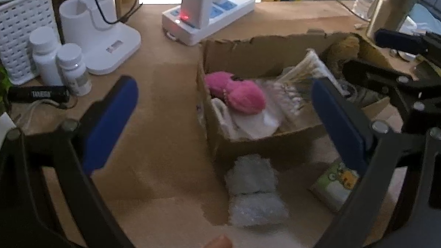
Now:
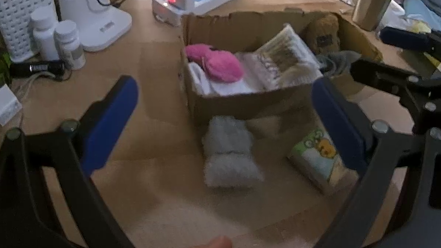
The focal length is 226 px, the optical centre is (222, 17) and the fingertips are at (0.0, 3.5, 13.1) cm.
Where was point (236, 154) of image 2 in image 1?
[262, 193]
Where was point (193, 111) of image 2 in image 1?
[215, 149]
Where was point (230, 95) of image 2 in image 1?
[258, 138]
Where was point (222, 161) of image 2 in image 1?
[248, 202]
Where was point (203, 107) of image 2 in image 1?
[230, 149]
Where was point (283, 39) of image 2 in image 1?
[308, 66]
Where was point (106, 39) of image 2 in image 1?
[114, 61]
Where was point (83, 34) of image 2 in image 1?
[89, 56]
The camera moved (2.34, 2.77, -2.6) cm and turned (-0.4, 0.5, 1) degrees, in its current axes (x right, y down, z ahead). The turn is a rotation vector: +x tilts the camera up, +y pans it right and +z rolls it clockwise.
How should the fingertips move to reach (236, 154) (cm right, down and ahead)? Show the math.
In image 1: (262, 193)
Lens distortion: too large to triangulate
Estimated depth ≈ 17.5 cm
Right of the camera ≈ 1.2 cm
Down from the camera ≈ 12.2 cm
Offset = (right, down, depth) − fingertips = (1.2, 12.2, 17.5) − (0.0, 3.5, 13.1) = (1.2, 8.7, 4.4) cm
Between the fingers? no
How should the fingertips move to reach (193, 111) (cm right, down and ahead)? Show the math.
In image 1: (215, 149)
Lens distortion: too large to triangulate
Estimated depth ≈ 21.0 cm
Right of the camera ≈ -3.0 cm
Down from the camera ≈ 9.3 cm
Offset = (right, down, depth) − fingertips = (-3.0, 9.3, 21.0) − (0.0, 3.5, 13.1) = (-3.0, 5.8, 7.9) cm
Between the fingers? no
